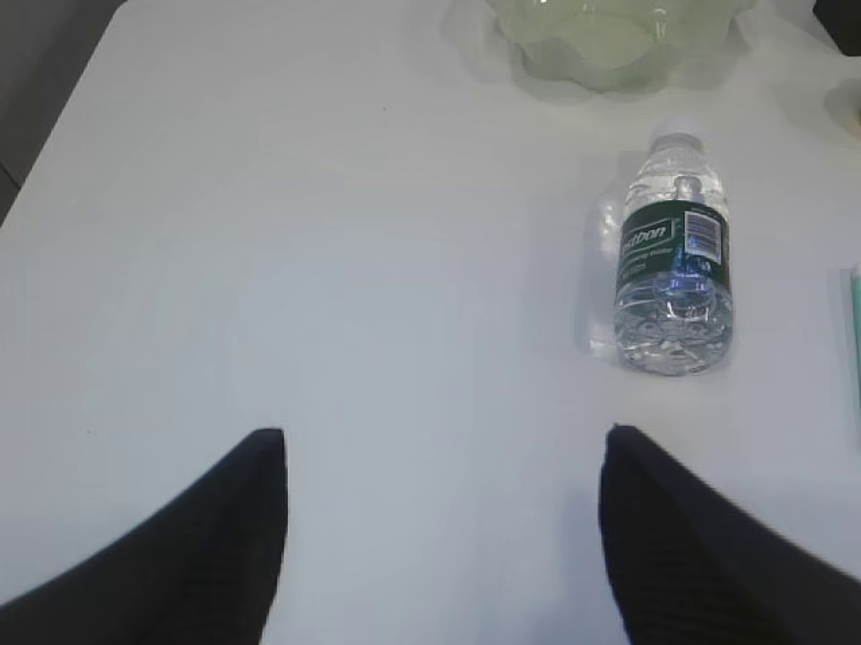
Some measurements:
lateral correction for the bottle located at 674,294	right
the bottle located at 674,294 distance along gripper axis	0.22 m
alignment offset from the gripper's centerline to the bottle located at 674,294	right: 0.12 m; down: 0.05 m
